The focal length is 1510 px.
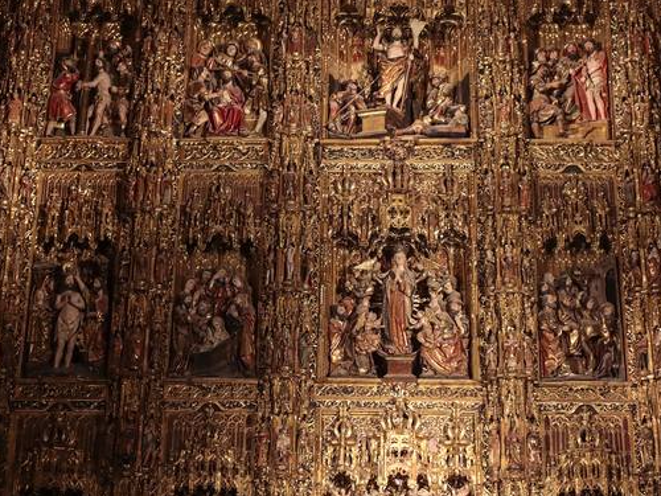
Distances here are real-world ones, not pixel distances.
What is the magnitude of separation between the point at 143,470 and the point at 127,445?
0.24 m

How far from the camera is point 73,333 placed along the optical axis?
12.7 meters

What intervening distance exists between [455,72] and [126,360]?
3958 mm

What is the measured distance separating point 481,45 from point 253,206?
101 inches

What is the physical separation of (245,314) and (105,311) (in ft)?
3.88

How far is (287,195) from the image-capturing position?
13063mm

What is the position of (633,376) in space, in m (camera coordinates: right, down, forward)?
(2.51, 1.06, 12.35)

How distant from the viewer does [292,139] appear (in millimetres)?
13273

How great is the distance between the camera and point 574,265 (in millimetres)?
12870

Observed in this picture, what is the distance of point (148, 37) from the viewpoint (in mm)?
13640

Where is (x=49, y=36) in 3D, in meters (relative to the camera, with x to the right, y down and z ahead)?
(-2.50, -1.89, 13.59)

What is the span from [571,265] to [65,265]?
4326mm

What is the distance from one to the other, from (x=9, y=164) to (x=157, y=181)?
127 centimetres

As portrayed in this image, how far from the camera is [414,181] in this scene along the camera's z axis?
13.1m

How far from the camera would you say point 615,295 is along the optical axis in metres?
12.7

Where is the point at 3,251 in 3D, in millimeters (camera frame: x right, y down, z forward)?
(-2745, 34, 12803)

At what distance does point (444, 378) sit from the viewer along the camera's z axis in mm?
12475

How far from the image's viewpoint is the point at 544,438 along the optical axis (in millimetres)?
12203
